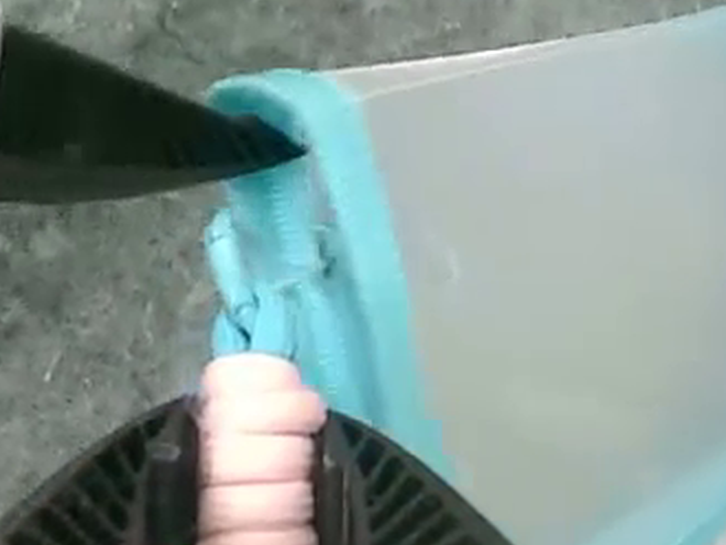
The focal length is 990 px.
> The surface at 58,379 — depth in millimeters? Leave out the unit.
284
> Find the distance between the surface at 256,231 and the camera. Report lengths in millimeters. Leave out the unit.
188
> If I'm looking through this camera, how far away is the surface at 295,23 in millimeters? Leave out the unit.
296
